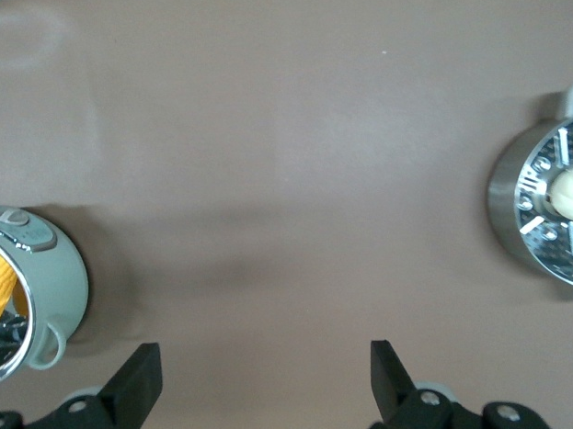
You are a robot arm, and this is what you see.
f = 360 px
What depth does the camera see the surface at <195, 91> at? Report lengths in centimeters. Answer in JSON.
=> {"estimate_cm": 54.5}
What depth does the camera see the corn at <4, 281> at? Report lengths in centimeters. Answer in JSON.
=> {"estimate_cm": 50.5}
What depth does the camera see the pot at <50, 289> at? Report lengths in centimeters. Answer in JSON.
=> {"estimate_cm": 48.8}
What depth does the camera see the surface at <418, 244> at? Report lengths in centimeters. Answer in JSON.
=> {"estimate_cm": 54.9}
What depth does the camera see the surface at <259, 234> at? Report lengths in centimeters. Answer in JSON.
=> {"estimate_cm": 56.6}
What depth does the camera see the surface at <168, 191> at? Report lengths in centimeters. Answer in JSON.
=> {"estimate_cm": 56.8}
